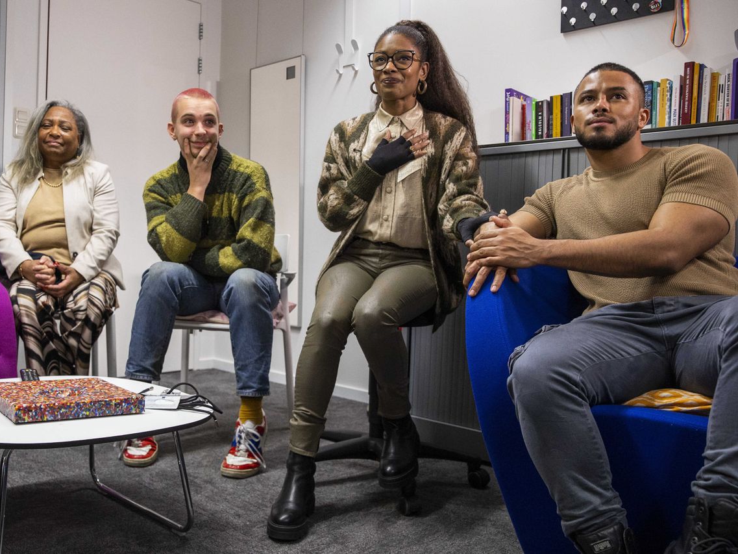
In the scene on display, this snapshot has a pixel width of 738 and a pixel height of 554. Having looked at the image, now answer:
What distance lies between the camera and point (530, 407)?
115 cm

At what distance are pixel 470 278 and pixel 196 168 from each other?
1.18m

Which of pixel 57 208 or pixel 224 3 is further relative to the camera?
pixel 224 3

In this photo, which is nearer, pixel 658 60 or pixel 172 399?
pixel 172 399

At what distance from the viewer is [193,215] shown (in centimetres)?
215

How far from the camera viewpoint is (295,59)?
11.7 feet

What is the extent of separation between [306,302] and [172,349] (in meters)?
0.91

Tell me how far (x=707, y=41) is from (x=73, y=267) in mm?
2290

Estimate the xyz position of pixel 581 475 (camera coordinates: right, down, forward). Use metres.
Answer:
(0.35, 0.32, 1.09)

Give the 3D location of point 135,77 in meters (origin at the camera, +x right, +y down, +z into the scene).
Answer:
(-1.30, -1.10, 3.65)

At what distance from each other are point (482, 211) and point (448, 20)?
1.51 meters

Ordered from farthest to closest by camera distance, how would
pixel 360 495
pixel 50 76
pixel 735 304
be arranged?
pixel 50 76 > pixel 360 495 > pixel 735 304

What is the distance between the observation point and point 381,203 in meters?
1.90

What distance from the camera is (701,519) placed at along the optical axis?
1000 mm

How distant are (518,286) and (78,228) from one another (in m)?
1.79

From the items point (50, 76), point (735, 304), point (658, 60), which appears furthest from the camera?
point (50, 76)

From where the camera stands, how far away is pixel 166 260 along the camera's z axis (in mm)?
2242

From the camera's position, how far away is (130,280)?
3652 millimetres

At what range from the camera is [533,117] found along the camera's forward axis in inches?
93.2

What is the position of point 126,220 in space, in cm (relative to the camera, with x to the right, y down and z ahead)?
(-134, -31, 362)

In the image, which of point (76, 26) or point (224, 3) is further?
point (224, 3)

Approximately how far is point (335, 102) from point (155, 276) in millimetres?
1621

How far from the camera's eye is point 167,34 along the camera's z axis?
150 inches
